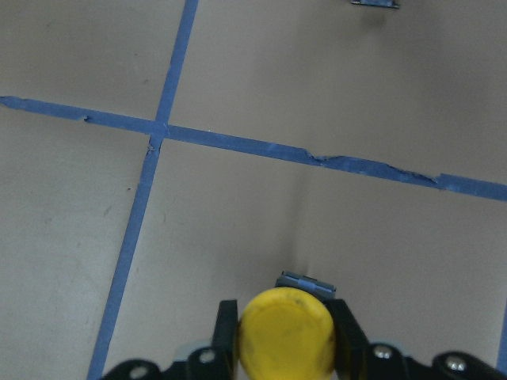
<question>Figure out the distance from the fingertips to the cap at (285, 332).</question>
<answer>1.9 cm</answer>
